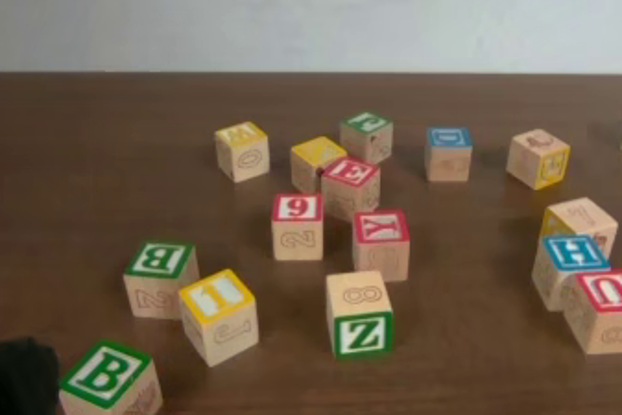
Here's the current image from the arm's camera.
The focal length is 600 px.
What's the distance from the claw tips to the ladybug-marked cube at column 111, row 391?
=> The fingertips are 7.8 in from the ladybug-marked cube at column 111, row 391.
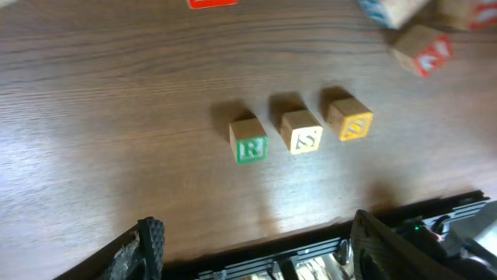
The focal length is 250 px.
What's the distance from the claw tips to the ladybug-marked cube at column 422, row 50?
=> The fingertips are 9.0 in from the ladybug-marked cube at column 422, row 50.
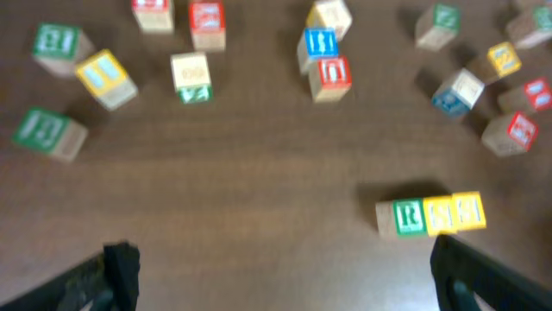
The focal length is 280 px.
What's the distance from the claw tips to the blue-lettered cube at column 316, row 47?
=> The fingertips are 8.8 in from the blue-lettered cube at column 316, row 47.
